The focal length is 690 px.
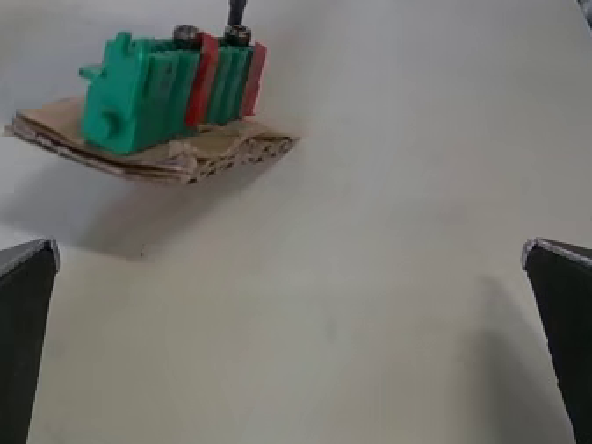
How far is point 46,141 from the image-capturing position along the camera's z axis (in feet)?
0.347

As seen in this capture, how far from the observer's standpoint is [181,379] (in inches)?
3.78

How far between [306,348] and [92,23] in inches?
3.75

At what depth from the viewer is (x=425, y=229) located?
0.123 m

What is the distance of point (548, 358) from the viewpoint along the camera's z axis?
10.7 cm

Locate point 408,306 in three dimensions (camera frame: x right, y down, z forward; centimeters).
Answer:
(1.7, 1.3, 11.0)

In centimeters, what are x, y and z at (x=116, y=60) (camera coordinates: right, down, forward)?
(-2.7, -2.4, 10.1)

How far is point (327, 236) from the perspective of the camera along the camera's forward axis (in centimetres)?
11.9

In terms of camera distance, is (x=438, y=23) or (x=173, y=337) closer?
(x=173, y=337)

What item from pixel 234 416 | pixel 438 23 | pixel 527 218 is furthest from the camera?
pixel 438 23

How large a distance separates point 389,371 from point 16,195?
6.8 centimetres

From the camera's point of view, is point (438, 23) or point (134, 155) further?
point (438, 23)

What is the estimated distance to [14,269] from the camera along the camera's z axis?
79 millimetres

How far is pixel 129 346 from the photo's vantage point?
0.324 feet

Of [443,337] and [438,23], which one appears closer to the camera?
[443,337]

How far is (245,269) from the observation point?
112 mm

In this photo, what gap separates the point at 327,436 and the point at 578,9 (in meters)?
0.146

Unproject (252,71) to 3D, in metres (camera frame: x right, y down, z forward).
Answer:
(-0.008, -0.028, 0.128)

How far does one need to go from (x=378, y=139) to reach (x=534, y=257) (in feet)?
0.142

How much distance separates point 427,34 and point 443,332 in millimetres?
87

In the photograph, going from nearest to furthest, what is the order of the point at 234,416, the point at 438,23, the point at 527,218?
the point at 234,416 < the point at 527,218 < the point at 438,23

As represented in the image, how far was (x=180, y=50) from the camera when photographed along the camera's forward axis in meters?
0.110
